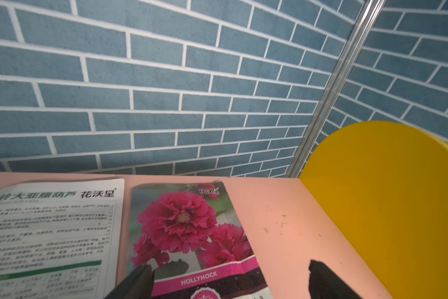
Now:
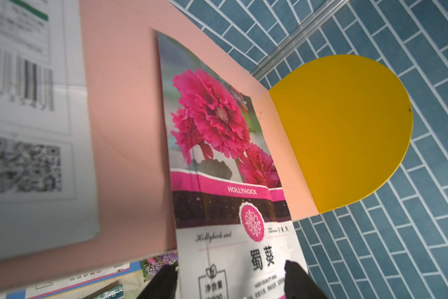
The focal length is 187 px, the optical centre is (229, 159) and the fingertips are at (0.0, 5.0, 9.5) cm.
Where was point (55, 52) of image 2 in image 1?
[100, 285]
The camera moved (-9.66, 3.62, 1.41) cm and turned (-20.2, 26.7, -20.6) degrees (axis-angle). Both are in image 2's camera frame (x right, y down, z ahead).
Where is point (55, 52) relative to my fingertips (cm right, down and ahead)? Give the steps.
Same point in image 1: (100, 285)
Lens distortion: small
With the camera's turn undone = (100, 285) rotated by (20.2, -26.7, 20.6) degrees = (-116, 162)
Parallax in x = -116 − 55 = -171 px
Pixels from centre = -116 − 229 = -345 px
Depth = (focal length × move right − pixels from centre × move ahead) ÷ parallax = (187 × (-9.66) − (-345) × 1.41) ÷ (-171) = (-1806.42 − (-486.45)) ÷ (-171) = -1319.97 ÷ (-171) = 7.7 cm
Right of the camera ≈ -7.2 cm
Down from the camera ≈ -4.1 cm
From the fingertips = (right, down, depth) − fingertips = (-7.2, -4.1, 7.7) − (0.0, 5.0, 9.5) = (-7.2, -9.1, -1.8) cm
Between the fingers? no
